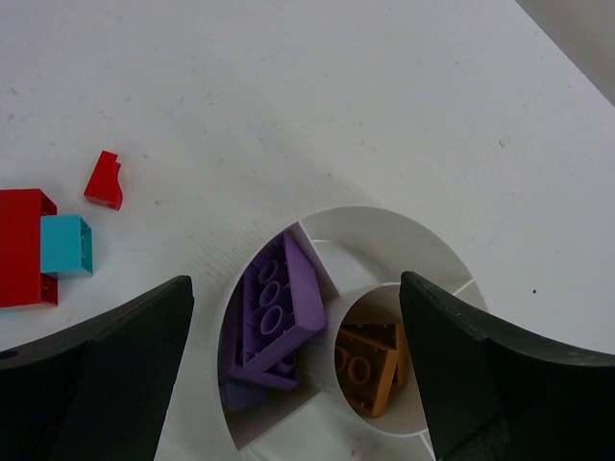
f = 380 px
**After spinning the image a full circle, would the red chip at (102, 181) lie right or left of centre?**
left

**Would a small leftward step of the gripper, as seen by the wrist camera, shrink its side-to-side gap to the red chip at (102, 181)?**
yes

